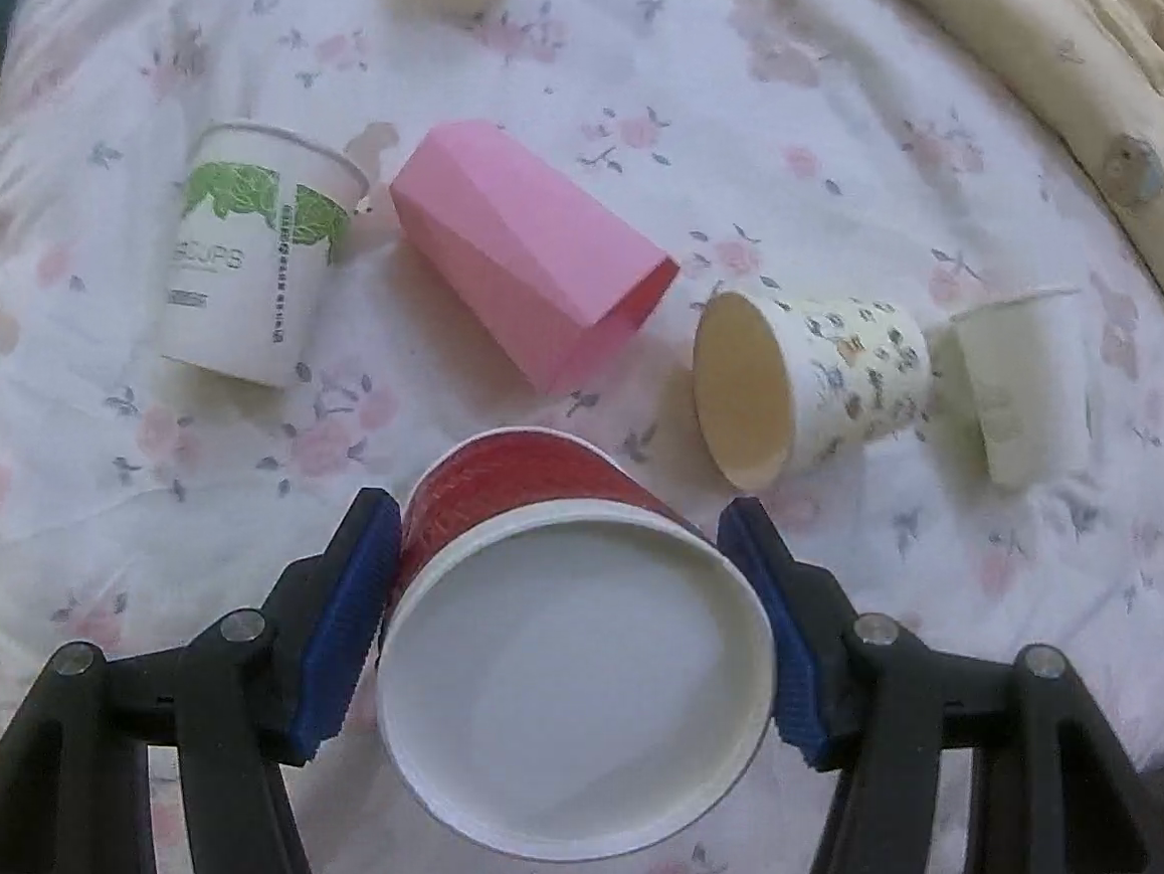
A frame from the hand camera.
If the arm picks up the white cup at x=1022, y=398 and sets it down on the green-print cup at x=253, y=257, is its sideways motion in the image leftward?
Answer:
yes
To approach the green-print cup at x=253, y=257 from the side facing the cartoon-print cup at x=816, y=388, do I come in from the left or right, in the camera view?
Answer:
right
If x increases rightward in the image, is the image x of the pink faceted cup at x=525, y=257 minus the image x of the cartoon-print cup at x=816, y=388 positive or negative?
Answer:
negative
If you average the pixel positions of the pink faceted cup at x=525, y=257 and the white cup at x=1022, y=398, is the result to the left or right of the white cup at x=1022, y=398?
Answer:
left
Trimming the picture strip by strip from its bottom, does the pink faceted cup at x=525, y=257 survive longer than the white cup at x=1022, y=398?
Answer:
yes
